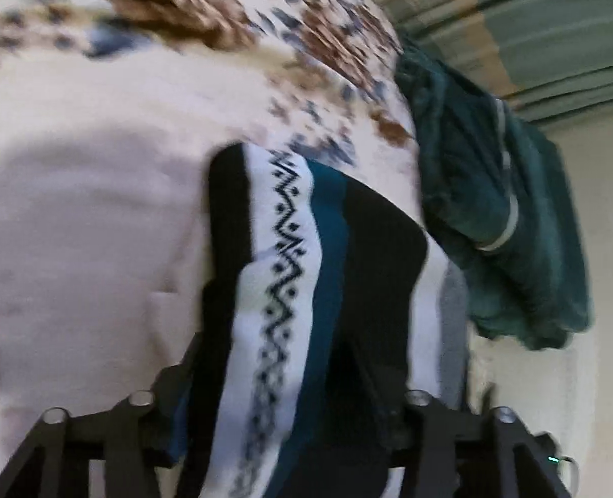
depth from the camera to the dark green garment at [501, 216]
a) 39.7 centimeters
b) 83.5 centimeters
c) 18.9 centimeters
a
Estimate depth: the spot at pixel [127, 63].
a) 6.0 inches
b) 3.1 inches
a
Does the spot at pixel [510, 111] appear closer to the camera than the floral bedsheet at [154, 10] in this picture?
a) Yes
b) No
b
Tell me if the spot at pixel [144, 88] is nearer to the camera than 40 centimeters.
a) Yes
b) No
a
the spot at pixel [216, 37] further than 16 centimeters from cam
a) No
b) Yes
b
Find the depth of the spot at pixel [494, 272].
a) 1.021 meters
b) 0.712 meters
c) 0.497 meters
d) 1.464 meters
c
